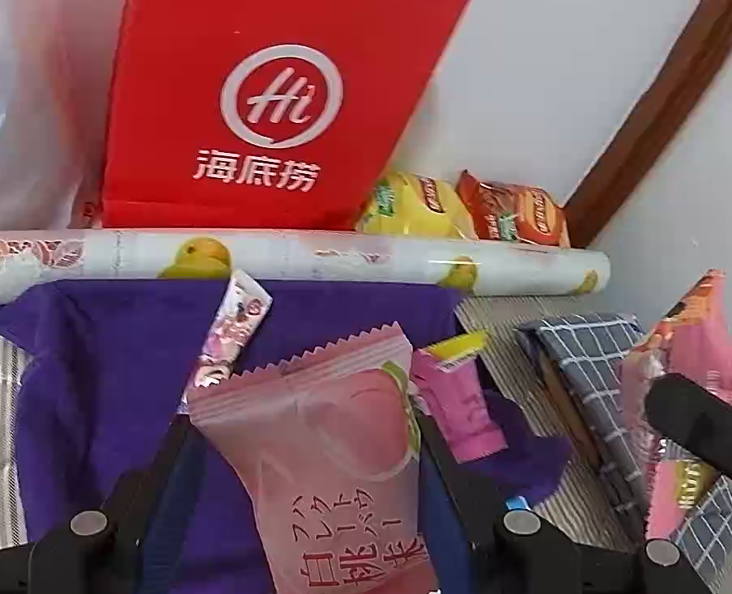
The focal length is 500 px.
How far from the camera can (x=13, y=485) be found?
21.4 centimetres

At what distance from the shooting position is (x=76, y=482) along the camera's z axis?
21.8 cm

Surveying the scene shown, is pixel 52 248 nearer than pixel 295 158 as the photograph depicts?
Yes

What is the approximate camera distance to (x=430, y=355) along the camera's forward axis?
0.333m

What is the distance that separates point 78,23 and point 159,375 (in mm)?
280

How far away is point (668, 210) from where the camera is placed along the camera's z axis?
65.0cm

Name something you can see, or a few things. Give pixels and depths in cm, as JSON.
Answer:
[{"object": "pink peach snack packet", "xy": [337, 468], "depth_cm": 11.1}, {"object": "red paper bag", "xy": [280, 79], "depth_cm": 30.8}, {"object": "fruit-print roll", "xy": [191, 257], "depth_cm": 32.3}, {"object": "purple cloth", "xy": [118, 387], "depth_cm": 28.4}]

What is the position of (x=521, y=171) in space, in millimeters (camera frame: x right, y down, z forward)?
(223, -175, 668)

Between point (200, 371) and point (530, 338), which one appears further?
point (530, 338)

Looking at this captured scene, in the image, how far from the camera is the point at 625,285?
28.55 inches

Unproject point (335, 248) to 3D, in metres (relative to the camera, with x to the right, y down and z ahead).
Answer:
(-0.024, -0.038, 0.389)

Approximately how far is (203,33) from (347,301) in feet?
0.757

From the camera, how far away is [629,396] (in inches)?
6.04

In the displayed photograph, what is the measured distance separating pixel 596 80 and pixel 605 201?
0.706 feet

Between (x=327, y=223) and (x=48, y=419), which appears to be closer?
(x=48, y=419)

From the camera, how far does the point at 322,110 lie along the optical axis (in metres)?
0.340

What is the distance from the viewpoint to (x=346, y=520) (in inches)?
4.36

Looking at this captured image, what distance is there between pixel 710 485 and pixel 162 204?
377 mm
